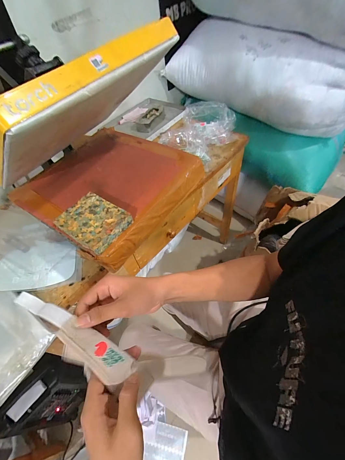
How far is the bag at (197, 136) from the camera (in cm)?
82.8
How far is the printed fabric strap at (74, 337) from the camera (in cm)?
30.6
